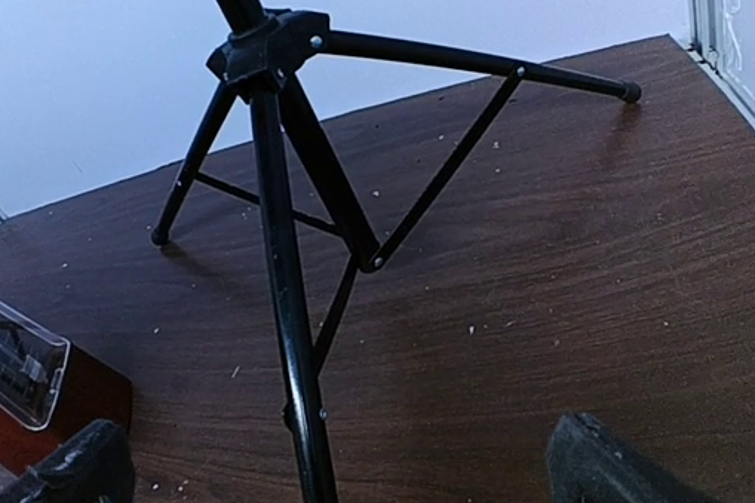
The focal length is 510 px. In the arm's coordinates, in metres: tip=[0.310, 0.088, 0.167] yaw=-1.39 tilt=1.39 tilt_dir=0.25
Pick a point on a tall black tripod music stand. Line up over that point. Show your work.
Tall black tripod music stand: at (269, 46)
Spot straight below the gripper: below the picture
Offset right in the picture ≈ -0.019 m
Offset up in the picture ≈ 0.176 m
Picture right, in the arm's axes = (cos(yaw), sin(yaw)) = (cos(-1.39), sin(-1.39)) = (0.180, -0.984)
Picture up, in the arm's axes = (-sin(yaw), cos(yaw)) = (0.984, 0.180)
Move = offset right × picture right + offset up × picture up = -0.019 × (0.180, -0.984) + 0.176 × (0.984, 0.180) = (0.170, 0.050) m
Target = tip + move = (0.310, 0.088) + (0.170, 0.050) = (0.480, 0.138) m
Length of the move = √(0.170² + 0.050²) = 0.177 m
Lined up before moving (within 0.02 m)? 0.177 ≥ 0.02, so no
